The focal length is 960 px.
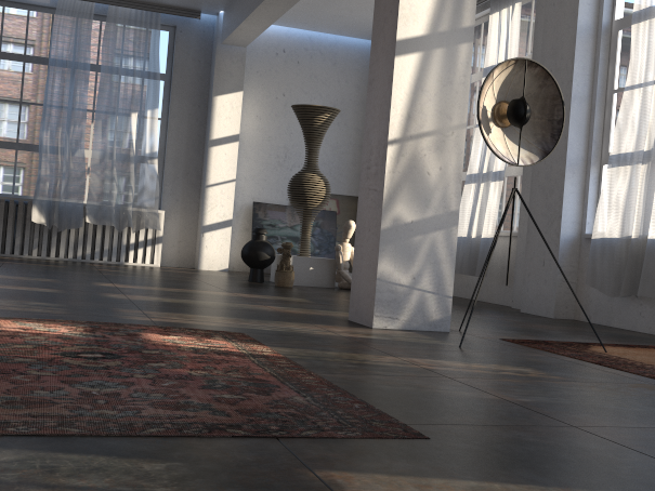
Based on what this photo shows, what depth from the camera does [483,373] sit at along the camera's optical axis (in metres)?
4.55

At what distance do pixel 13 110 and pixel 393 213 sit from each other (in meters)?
9.42

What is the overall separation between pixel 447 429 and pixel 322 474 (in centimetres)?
80

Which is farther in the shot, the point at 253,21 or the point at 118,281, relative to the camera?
the point at 253,21

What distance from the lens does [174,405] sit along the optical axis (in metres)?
3.12

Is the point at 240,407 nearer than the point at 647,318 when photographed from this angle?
Yes

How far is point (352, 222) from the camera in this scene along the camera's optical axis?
1215 cm

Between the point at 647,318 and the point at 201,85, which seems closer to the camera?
the point at 647,318

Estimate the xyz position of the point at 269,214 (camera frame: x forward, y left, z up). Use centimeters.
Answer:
(1542, 93, 49)

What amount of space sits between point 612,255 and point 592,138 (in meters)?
1.39

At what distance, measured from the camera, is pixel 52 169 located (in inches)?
565

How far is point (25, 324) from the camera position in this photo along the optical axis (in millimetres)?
4976

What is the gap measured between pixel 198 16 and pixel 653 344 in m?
9.92

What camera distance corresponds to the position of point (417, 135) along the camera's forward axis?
265 inches

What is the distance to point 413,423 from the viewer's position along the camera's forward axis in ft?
10.2

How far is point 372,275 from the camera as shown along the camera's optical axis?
22.2 ft

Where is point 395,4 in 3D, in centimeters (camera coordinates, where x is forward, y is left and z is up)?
(674, -48, 170)

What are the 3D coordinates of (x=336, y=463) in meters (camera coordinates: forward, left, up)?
(2.47, -0.02, -0.56)

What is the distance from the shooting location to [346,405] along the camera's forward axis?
336cm

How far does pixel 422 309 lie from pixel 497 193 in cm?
467

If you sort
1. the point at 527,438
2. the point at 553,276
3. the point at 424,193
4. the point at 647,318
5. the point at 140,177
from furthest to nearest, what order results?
1. the point at 140,177
2. the point at 553,276
3. the point at 647,318
4. the point at 424,193
5. the point at 527,438

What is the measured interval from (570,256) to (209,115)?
289 inches

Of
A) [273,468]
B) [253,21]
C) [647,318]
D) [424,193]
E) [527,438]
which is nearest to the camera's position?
[273,468]
